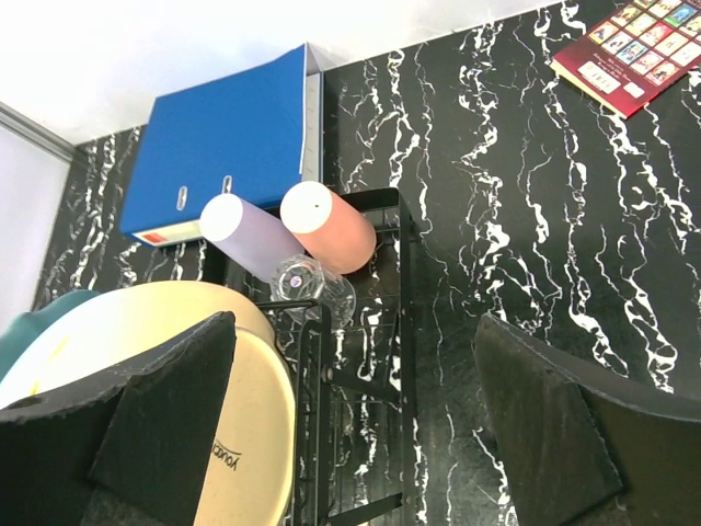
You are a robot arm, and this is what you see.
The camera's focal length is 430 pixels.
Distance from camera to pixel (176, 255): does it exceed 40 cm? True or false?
True

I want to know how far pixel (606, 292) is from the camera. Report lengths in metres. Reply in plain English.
Pixel (606, 292) is at a depth of 0.471 m.

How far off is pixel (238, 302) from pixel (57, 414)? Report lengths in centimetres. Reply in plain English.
Measured point to point, pixel (57, 414) and pixel (238, 302) are 20.5 cm apart.

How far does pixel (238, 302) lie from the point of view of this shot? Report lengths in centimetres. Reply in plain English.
The distance from the camera to pixel (238, 302) is 26.8 cm.

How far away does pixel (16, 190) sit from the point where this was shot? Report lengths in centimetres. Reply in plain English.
Measured from the camera, pixel (16, 190) is 82.4 cm away.

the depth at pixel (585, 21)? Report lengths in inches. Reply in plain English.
The distance from the camera to pixel (585, 21) is 23.3 in.

